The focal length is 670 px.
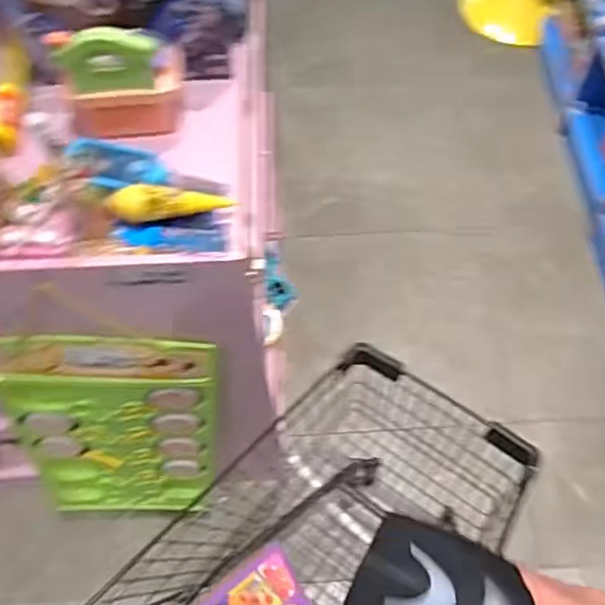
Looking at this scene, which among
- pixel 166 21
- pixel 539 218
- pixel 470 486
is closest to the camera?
pixel 166 21

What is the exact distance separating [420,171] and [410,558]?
69.98 inches

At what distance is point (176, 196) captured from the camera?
78.3 centimetres

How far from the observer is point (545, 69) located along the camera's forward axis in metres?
2.14

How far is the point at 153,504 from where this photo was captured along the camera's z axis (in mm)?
1349

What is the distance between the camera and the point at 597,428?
59.45 inches

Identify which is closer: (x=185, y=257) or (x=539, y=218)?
(x=185, y=257)

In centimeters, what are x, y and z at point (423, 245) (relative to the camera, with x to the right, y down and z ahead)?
(34.9, -15.5, 187.9)

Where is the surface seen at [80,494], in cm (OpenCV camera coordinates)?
(-44.2, 39.0, 133.8)

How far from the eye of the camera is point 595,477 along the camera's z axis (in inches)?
58.75

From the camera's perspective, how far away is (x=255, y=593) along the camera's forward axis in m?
0.44

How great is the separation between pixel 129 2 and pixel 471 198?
133.3 cm

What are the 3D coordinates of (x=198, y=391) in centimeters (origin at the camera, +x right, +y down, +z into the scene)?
(-15.7, 14.0, 103.2)

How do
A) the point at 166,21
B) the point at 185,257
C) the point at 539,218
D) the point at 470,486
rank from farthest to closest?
1. the point at 539,218
2. the point at 470,486
3. the point at 166,21
4. the point at 185,257

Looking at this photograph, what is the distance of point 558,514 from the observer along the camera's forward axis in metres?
1.48

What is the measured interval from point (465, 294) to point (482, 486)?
77.1 centimetres

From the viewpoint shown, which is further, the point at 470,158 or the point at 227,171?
the point at 470,158

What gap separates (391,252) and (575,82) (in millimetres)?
735

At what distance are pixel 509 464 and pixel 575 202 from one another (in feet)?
3.77

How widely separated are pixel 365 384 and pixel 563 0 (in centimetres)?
156.6

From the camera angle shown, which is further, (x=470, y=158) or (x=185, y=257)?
(x=470, y=158)

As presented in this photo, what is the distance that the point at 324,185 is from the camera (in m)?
2.03

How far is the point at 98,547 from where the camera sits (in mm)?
1507
